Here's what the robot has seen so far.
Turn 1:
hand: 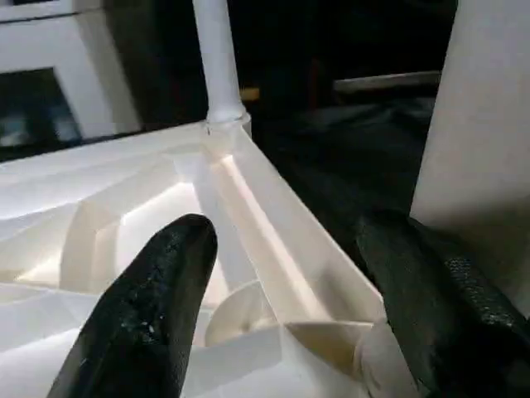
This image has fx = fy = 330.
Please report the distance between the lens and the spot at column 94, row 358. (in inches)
approximately 2.3 inches
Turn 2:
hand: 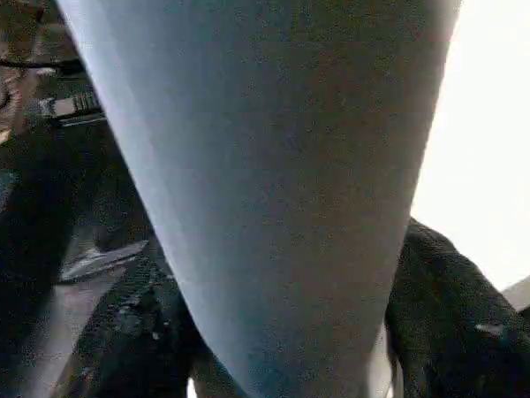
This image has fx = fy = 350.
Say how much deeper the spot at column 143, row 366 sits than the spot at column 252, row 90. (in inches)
approximately 0.9 inches
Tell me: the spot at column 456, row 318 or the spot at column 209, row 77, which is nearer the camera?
the spot at column 209, row 77
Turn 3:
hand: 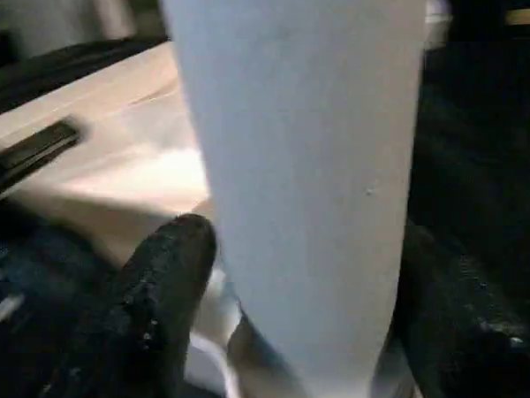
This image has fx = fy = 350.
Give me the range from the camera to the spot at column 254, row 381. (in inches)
approximately 3.1 inches
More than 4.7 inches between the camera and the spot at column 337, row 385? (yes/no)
no
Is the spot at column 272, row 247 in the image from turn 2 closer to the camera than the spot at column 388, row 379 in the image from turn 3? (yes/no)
yes
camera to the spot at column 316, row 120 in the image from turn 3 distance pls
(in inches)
approximately 1.9 inches
